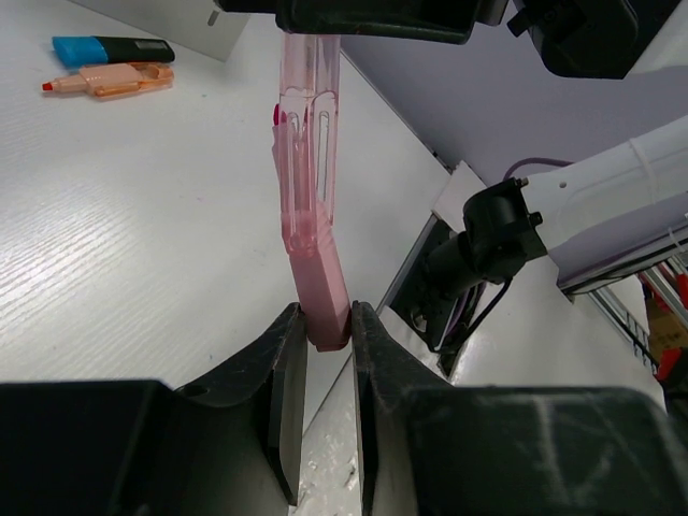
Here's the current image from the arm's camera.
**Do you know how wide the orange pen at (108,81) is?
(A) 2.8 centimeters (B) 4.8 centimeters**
(A)

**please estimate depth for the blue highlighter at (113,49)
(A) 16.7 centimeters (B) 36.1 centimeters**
(B)

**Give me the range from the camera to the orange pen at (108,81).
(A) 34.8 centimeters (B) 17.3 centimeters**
(A)

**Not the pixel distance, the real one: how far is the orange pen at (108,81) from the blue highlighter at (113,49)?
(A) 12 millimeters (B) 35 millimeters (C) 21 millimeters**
(B)

